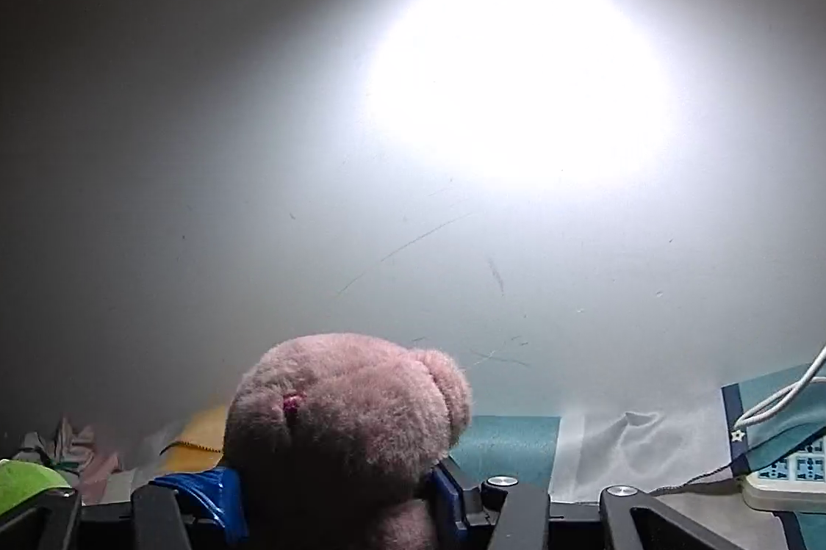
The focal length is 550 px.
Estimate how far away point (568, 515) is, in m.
0.09
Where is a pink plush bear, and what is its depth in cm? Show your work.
Location: (340, 426)
Edges: (227, 464), (428, 474)
Apparent size = sqrt((428 - 227)^2 + (474 - 464)^2) = 201 px
True size ≈ 4.7 cm
Depth = focal length * true size / apparent size = 550 * 4.7 / 201 = 12.9 cm
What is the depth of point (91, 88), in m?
0.56
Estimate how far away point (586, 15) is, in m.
0.39
